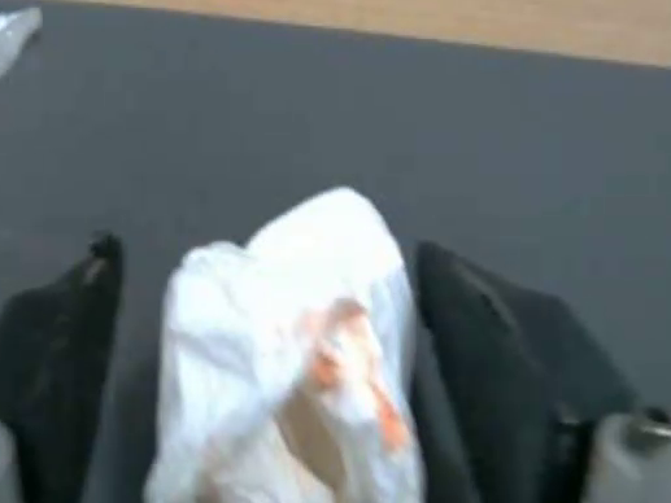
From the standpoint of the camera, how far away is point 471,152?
19.4 cm

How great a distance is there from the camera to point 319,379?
79 millimetres

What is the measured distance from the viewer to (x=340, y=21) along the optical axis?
23.8cm

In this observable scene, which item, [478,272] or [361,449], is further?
[478,272]

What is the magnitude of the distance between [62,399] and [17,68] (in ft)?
0.442

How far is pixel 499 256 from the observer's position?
6.55 inches

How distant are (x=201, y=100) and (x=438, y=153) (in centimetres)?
7.0

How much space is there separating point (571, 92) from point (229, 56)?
113 mm

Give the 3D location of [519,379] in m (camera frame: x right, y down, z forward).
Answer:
(0.025, 0.013, 0.093)

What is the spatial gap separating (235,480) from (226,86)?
13.3cm

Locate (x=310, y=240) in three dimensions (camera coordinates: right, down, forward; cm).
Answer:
(-0.4, -0.1, 10.5)

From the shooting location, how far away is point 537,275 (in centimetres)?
16.4

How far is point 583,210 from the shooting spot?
0.606 feet

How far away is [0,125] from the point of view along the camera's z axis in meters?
0.168

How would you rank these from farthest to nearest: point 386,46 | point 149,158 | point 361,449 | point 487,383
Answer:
1. point 386,46
2. point 149,158
3. point 487,383
4. point 361,449

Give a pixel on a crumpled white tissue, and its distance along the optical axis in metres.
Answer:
(288,431), 0.082 metres

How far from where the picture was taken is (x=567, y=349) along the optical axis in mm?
95

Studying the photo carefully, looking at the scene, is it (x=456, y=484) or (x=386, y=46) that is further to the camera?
(x=386, y=46)
